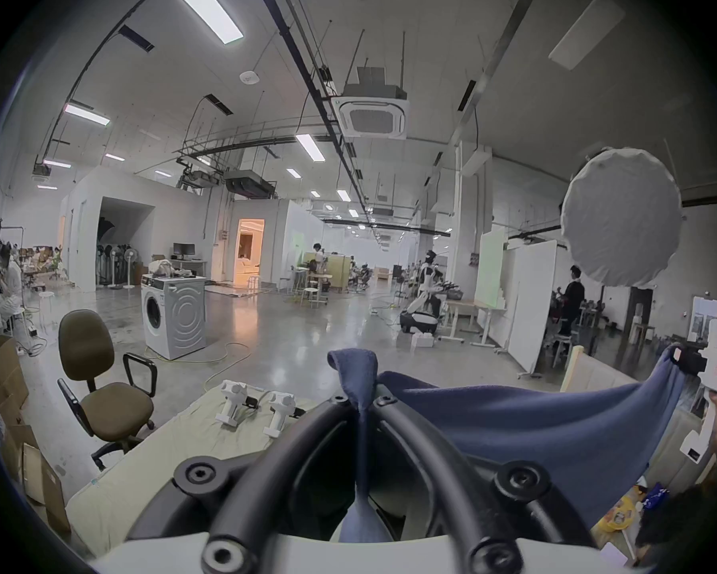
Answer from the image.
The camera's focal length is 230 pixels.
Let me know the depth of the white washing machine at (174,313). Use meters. Approximately 1.77 meters.
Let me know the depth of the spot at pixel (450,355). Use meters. Approximately 3.10 meters.
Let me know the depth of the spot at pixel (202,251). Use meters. Approximately 6.27 meters.
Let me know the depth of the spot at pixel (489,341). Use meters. Approximately 3.75 meters.
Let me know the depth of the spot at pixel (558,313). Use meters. Approximately 2.86 meters.
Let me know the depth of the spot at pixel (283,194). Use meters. Approximately 7.13 meters.
